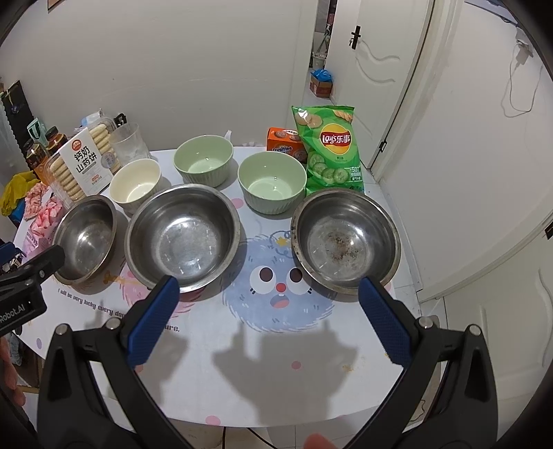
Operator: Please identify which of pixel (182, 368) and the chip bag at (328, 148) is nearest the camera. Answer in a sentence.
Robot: Of pixel (182, 368) and the chip bag at (328, 148), the lower depth value goes to pixel (182, 368).
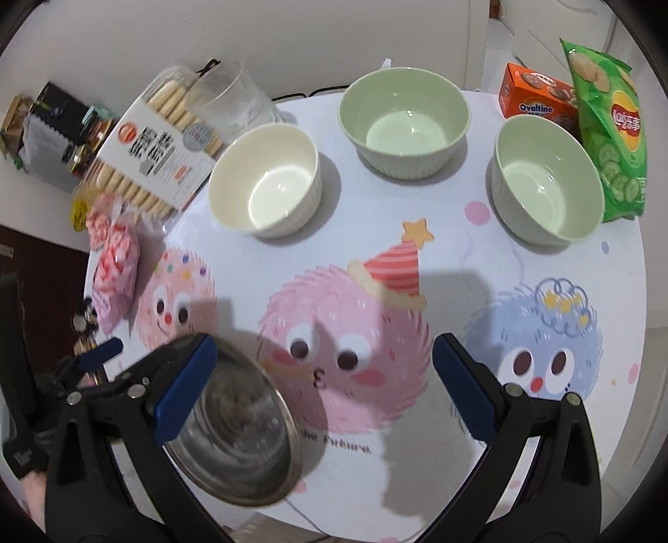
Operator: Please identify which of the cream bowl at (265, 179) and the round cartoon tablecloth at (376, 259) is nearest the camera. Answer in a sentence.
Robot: Of the cream bowl at (265, 179) and the round cartoon tablecloth at (376, 259), the lower depth value goes to the round cartoon tablecloth.
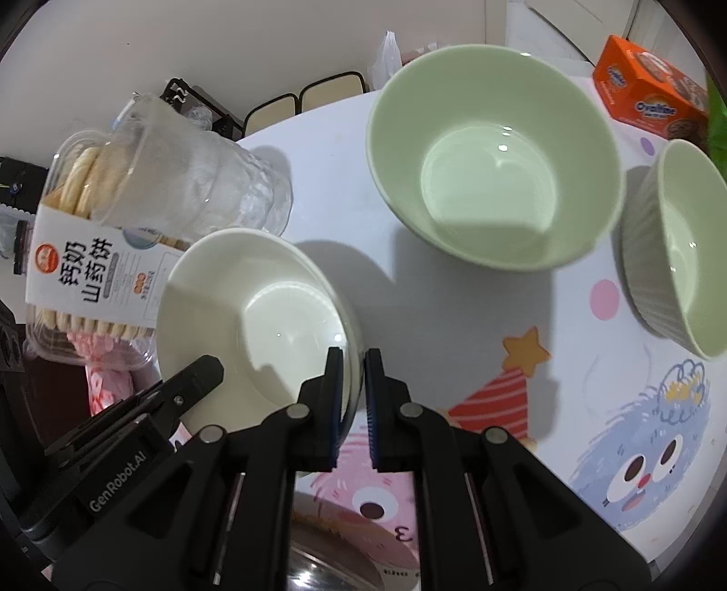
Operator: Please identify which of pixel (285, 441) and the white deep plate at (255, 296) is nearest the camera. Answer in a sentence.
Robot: Of pixel (285, 441) and the white deep plate at (255, 296), the lower depth value goes to pixel (285, 441).
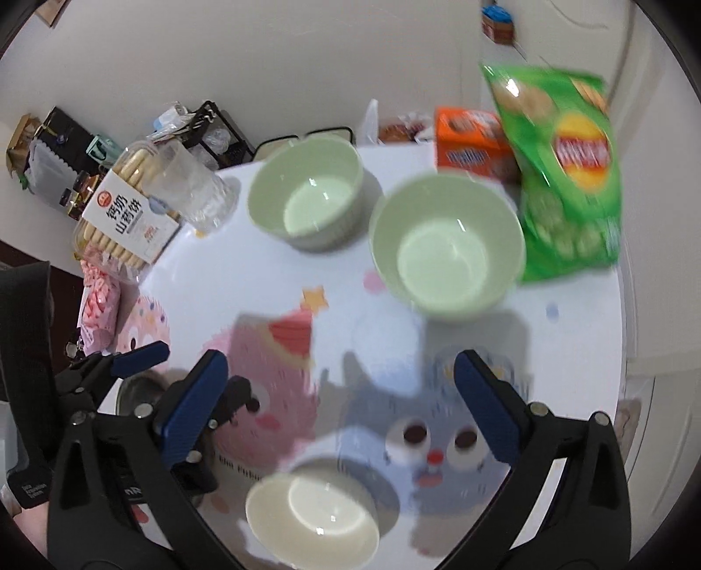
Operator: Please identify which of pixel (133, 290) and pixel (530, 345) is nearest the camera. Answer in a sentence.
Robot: Of pixel (133, 290) and pixel (530, 345), the lower depth value goes to pixel (530, 345).
